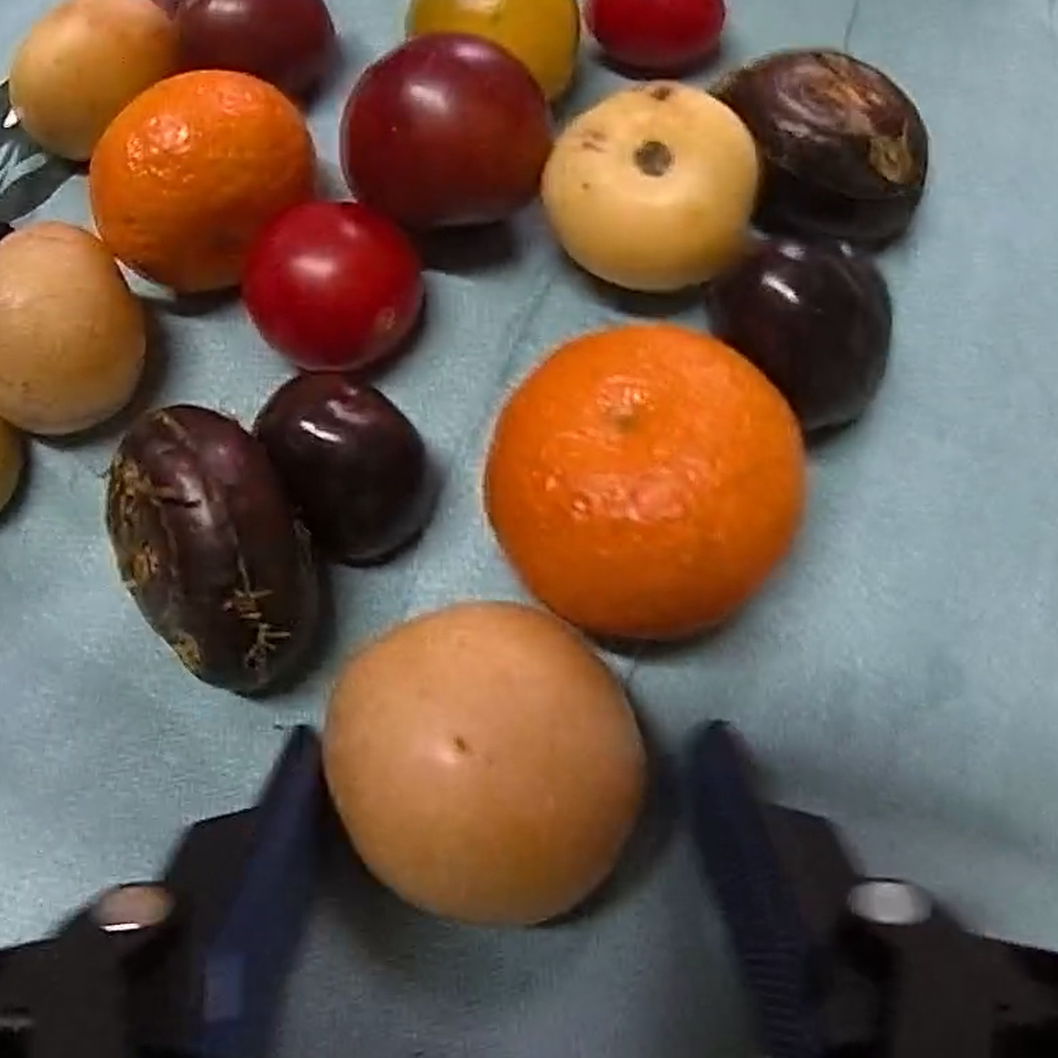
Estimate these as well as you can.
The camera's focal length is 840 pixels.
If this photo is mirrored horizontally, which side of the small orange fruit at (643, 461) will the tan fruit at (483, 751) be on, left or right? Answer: Right
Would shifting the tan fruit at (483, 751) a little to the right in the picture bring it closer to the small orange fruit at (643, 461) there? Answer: Yes
